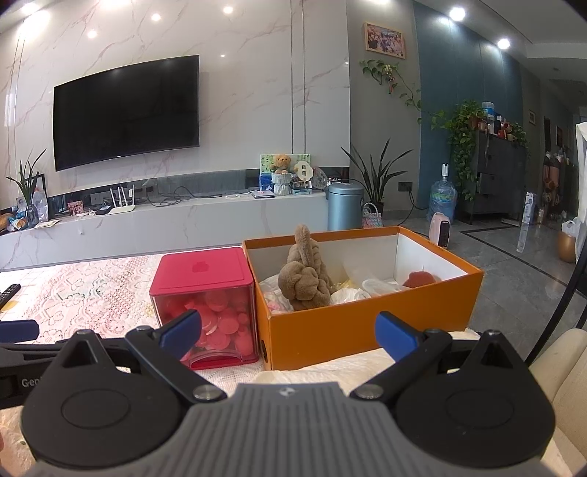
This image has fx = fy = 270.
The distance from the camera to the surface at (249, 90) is one hundred eighty centimetres.
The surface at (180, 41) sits one hundred fifty-one centimetres from the camera.
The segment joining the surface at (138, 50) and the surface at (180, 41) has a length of thirty-four centimetres.
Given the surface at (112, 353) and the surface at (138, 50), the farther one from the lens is the surface at (138, 50).
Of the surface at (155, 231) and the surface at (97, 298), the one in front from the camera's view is the surface at (97, 298).
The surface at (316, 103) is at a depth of one hundred ninety-four centimetres.
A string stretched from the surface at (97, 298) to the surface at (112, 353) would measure fifty-one centimetres.
